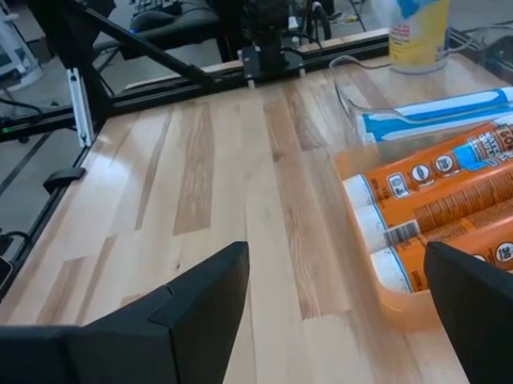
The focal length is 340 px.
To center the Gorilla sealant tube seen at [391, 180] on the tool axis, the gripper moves 7.6 cm right and 5.4 cm down.
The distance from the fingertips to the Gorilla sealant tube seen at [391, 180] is 24.0 cm.
